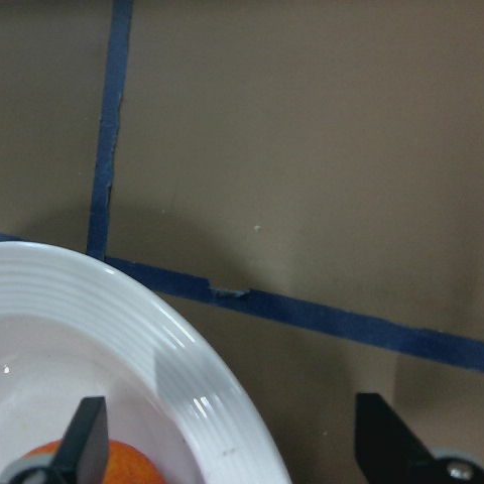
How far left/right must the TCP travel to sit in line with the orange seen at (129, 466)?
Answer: 3.7 cm left.
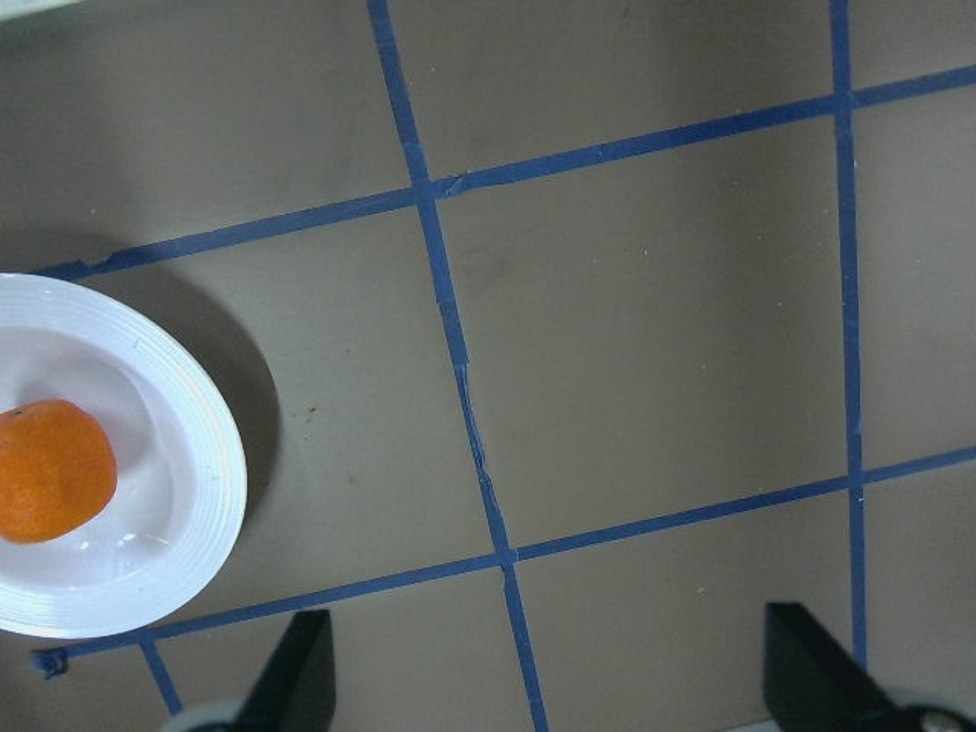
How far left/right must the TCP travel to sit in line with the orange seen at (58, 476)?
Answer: 23.0 cm left.
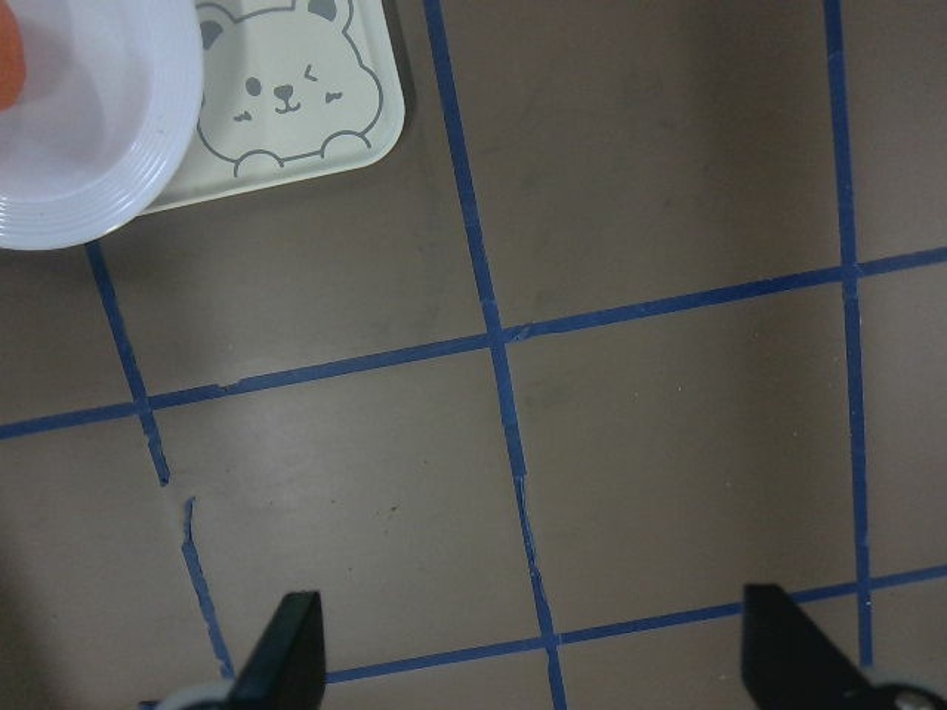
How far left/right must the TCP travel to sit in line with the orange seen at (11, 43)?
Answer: 28.5 cm left.
